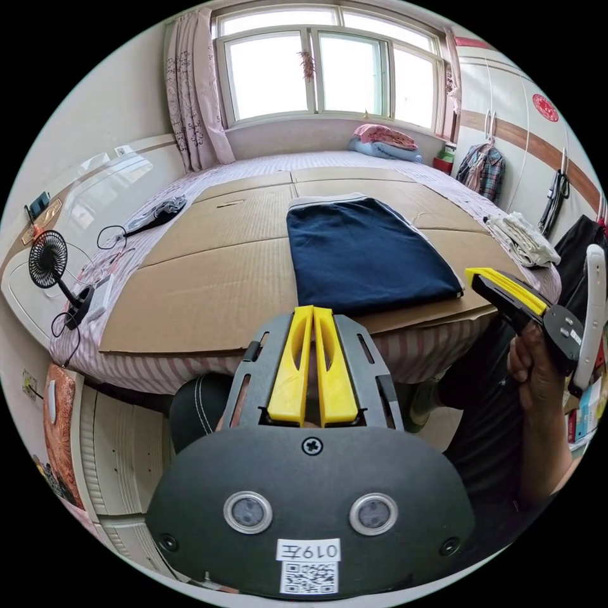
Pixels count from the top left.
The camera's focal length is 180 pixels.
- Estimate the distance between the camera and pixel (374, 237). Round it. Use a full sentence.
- In camera coordinates, pixel (374, 237) has a depth of 14in.
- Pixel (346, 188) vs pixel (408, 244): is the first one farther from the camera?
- yes
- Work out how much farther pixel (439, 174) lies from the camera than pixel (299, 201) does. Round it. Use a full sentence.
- Along the depth axis, pixel (439, 174) lies beyond pixel (299, 201) by 26in.
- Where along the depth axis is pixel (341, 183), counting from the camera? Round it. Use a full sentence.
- The camera depth at pixel (341, 183) is 27in.
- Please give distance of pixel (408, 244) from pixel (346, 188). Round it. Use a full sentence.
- The Euclidean distance from pixel (408, 244) to pixel (346, 188) measures 19in.
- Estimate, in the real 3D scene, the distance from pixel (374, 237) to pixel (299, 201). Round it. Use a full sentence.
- The direct distance between pixel (374, 237) and pixel (299, 201) works out to 9in.
